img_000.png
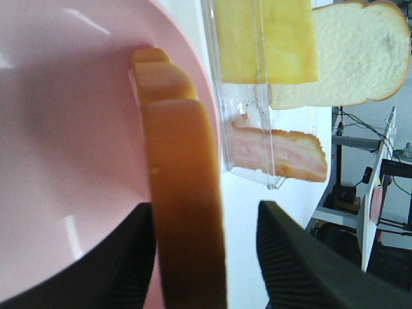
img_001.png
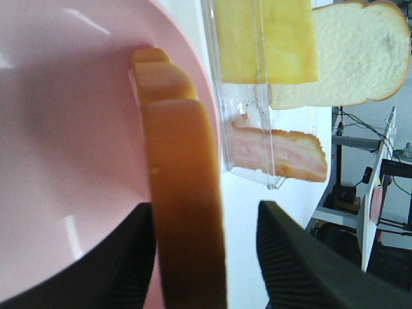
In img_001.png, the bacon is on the right.
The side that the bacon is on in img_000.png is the right.
